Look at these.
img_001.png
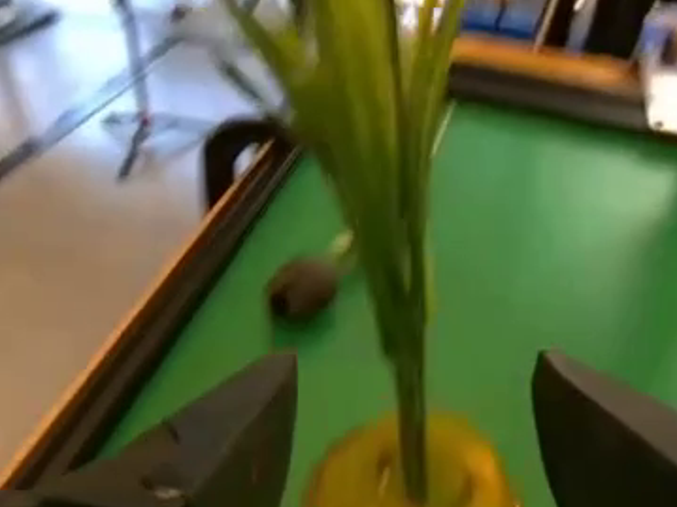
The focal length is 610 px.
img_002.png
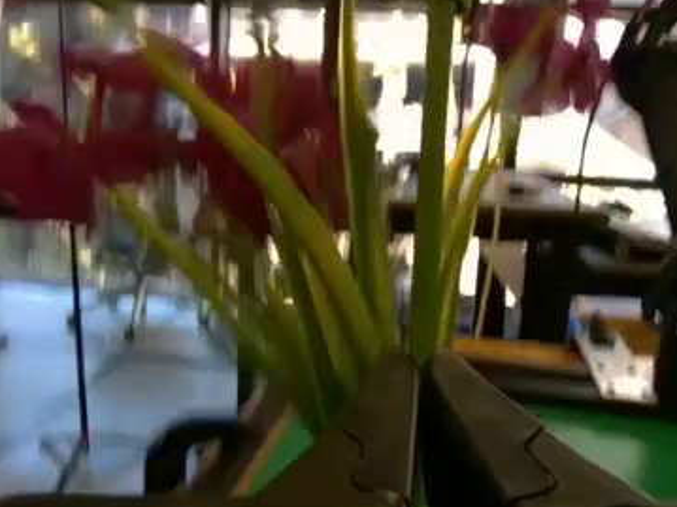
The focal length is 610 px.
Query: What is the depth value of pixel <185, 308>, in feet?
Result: approximately 11.5 ft
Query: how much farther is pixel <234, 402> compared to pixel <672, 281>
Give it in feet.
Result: approximately 6.3 ft
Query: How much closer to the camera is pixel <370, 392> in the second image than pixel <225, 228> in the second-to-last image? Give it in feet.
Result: 1.1 ft
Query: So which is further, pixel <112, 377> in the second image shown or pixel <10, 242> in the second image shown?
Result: pixel <10, 242> in the second image shown
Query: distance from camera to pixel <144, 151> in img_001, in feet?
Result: approximately 7.0 ft
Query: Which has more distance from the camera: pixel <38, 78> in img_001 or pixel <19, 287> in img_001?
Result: pixel <38, 78> in img_001
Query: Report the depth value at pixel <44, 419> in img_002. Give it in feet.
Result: approximately 7.6 ft
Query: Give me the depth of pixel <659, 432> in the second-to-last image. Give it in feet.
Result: approximately 0.2 ft
